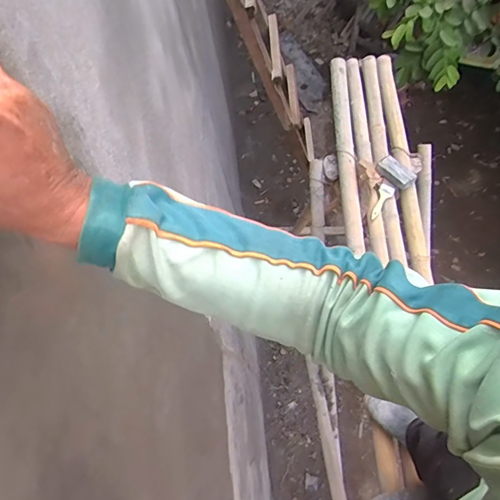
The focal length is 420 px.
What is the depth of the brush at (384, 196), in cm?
156.1
